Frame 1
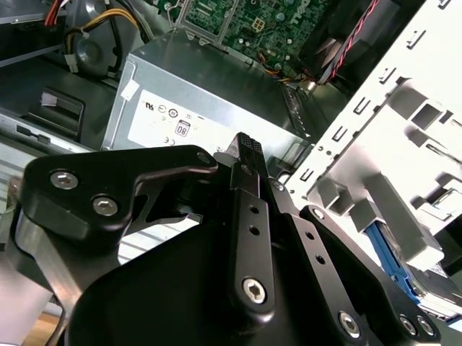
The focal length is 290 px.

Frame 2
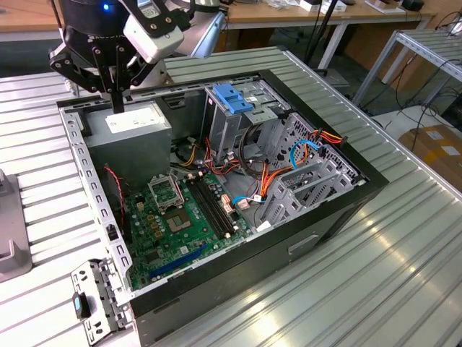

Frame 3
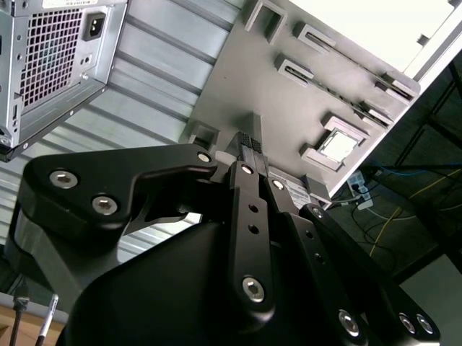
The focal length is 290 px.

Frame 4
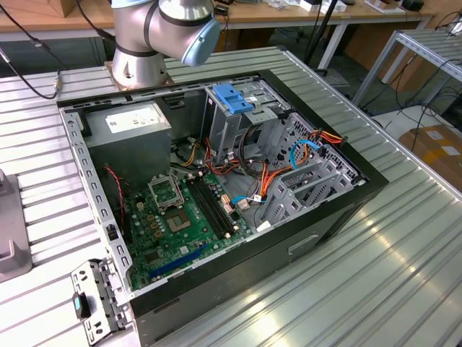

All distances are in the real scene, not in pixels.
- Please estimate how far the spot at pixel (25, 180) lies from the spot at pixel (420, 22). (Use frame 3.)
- About 36.1 cm.
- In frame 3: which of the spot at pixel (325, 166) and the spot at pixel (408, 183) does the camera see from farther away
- The spot at pixel (408, 183) is the more distant one.
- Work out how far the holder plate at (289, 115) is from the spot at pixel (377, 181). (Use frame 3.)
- The distance is about 111.2 cm.
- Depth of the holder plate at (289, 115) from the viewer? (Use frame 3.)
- 34.0 cm, roughly.
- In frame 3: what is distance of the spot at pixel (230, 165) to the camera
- Roughly 13.7 cm from the viewpoint.
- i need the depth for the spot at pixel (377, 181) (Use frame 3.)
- That's 127.3 cm.
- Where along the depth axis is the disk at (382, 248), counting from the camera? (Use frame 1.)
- The disk at (382, 248) sits about 36.6 cm away.
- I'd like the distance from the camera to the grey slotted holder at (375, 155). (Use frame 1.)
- Somewhere near 38.5 cm.
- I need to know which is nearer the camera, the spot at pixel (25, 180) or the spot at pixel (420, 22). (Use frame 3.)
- That would be the spot at pixel (25, 180).
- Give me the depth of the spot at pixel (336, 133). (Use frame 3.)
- 33.7 cm from the camera.
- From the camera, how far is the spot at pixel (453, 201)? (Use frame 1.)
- Estimated at 40.4 cm.
